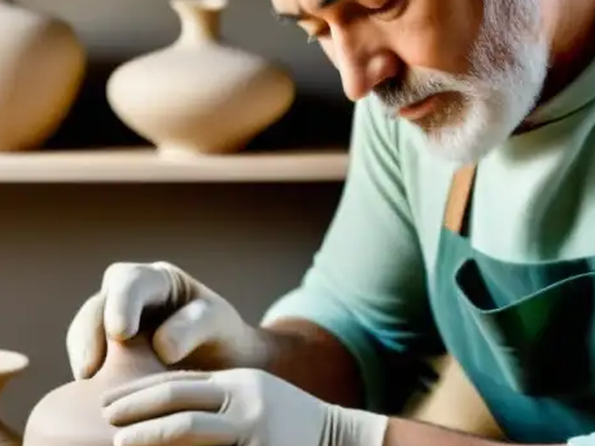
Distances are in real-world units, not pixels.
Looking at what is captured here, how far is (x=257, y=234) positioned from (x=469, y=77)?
103 cm

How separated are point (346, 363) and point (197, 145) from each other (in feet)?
1.49

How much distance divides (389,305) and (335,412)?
48 centimetres

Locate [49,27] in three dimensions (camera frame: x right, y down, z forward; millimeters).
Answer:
(-334, -264, 2349)

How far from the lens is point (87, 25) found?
2.54 m

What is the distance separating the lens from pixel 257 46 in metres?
2.56

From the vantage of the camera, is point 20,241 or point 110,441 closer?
point 110,441

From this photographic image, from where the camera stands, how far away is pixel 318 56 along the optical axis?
2547 mm

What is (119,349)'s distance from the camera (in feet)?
5.66

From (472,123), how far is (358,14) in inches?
6.2

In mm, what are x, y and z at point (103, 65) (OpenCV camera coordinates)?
(-285, -231, 2547)

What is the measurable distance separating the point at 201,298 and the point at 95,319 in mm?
144

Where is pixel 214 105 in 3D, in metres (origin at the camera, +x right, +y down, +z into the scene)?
(-0.11, -0.16, 2.30)

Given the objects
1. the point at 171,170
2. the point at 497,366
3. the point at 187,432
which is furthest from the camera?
the point at 171,170

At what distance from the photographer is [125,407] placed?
63.6 inches

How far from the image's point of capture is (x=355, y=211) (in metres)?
2.08

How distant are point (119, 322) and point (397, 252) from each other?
18.1 inches

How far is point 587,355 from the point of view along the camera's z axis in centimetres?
175

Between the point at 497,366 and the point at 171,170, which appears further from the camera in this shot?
the point at 171,170

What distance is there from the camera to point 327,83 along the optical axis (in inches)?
100

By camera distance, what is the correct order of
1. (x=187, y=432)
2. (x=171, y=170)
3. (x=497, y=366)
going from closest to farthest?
(x=187, y=432), (x=497, y=366), (x=171, y=170)

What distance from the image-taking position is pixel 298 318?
6.77ft
